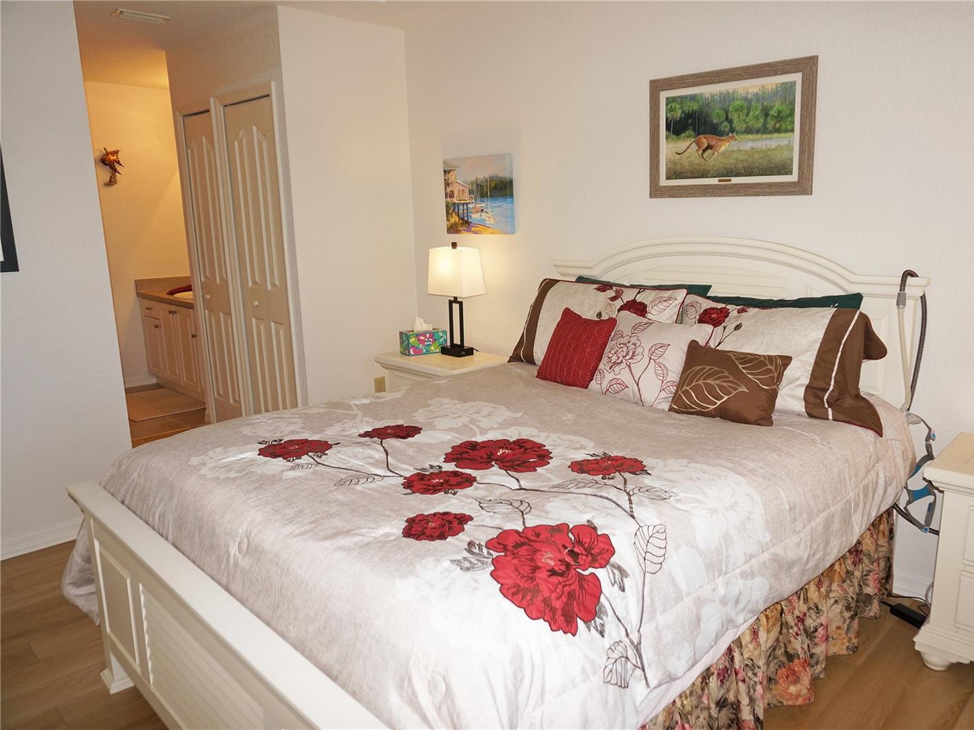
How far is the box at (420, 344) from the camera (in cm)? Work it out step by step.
Opposite edges: (399, 344), (447, 340)
Real span ≈ 26.1 cm
Span in pixels = √((447 - 399)² + (344 - 340)²) = 48 px
Focal length ≈ 730 px
Distance = focal length · real span / span in pixels = 730 · 26.1 / 48 = 396.9 cm
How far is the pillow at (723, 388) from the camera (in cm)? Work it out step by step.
Opposite edges: (680, 376), (778, 391)
Real span ≈ 33.4 cm
Span in pixels = √((778 - 680)² + (391 - 376)²) = 99 px
Distance = focal length · real span / span in pixels = 730 · 33.4 / 99 = 246.3 cm
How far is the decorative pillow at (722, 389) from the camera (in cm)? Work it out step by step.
Opposite edges: (680, 375), (778, 391)
Real span ≈ 33.4 cm
Span in pixels = √((778 - 680)² + (391 - 375)²) = 99 px
Distance = focal length · real span / span in pixels = 730 · 33.4 / 99 = 246.3 cm
